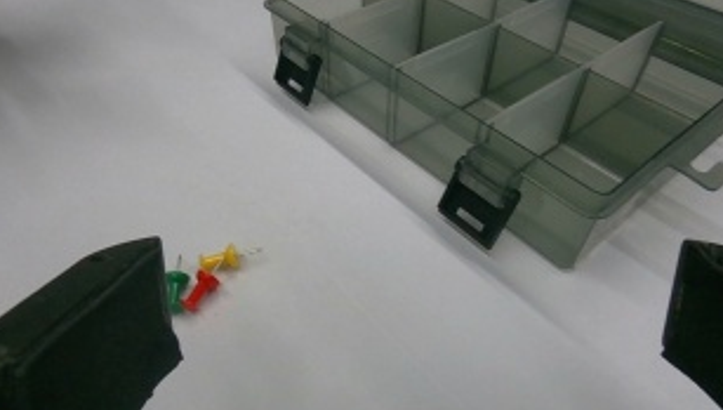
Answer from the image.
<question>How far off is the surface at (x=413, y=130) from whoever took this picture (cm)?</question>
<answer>I'd say 21.7cm.</answer>
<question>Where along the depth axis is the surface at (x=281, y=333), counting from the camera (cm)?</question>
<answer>I'd say 17.1cm.</answer>
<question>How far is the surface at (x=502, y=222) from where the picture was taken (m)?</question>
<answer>I'd estimate 0.182m.</answer>
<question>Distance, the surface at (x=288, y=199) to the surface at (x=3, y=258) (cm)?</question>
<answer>The distance is about 10.9cm.</answer>
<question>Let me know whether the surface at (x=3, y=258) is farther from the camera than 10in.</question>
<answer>No.</answer>
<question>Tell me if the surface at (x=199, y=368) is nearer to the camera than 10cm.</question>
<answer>No.</answer>
